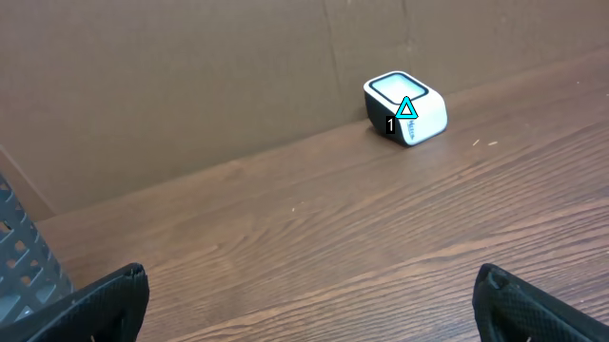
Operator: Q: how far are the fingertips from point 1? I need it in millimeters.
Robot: 427 mm.
